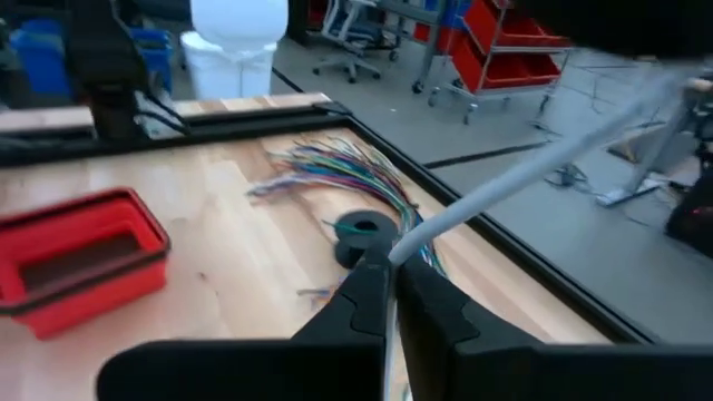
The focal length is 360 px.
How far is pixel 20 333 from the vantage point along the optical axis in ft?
0.899

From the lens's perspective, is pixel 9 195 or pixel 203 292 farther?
pixel 9 195

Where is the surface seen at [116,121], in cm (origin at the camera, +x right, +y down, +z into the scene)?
(-32.3, -10.7, 47.6)

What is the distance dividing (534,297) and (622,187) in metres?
2.489

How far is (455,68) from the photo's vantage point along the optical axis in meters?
3.346

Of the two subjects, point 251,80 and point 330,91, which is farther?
point 330,91

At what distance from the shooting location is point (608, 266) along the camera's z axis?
5.443 ft

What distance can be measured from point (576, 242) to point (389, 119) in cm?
156.5

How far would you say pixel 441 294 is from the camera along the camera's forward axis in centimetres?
7.4

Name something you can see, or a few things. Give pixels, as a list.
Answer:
- white cord (524, 167)

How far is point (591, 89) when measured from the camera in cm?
379.9

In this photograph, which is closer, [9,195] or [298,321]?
[298,321]

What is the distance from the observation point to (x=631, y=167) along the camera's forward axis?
262.1cm

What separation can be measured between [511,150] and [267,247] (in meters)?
2.573

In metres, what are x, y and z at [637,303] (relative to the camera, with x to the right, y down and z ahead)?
(1.160, 0.421, 1.479)

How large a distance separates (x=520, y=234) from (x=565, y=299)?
1.514 metres

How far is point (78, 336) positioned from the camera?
10.93 inches

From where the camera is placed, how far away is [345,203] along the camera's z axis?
1.559 feet
